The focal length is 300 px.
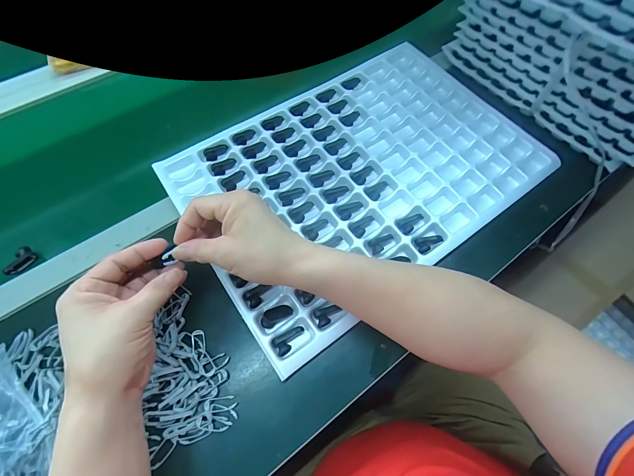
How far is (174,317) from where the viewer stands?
13.13 inches

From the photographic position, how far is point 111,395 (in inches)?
8.80

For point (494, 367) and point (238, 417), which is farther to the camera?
point (238, 417)

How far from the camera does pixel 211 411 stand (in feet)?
0.970

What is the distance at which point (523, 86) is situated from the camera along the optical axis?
44.8cm

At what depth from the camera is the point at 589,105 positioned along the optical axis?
1.295ft

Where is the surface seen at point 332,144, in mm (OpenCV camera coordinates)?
(22, -135, 430)

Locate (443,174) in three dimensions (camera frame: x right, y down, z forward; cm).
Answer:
(17.7, -8.9, 41.5)

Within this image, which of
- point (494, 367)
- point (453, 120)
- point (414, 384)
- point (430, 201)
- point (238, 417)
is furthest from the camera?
point (414, 384)

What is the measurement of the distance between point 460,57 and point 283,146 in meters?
0.348

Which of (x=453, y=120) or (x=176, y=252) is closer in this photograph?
(x=176, y=252)

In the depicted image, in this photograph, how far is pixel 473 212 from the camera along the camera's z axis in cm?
38.5

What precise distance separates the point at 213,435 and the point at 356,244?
0.249 m

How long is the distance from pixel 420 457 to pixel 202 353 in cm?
26.1

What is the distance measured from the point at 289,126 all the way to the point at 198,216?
233 mm

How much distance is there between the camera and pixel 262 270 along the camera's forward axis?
0.863ft

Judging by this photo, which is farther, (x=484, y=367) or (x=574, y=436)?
(x=484, y=367)

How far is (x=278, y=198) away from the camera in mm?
393

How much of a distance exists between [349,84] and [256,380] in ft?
1.469

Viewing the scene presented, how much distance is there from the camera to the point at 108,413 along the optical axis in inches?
8.72

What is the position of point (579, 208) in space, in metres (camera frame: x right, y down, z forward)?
(0.387, -0.044, 0.438)

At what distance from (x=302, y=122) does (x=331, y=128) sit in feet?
0.145

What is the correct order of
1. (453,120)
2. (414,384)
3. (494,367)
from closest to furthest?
(494,367), (453,120), (414,384)
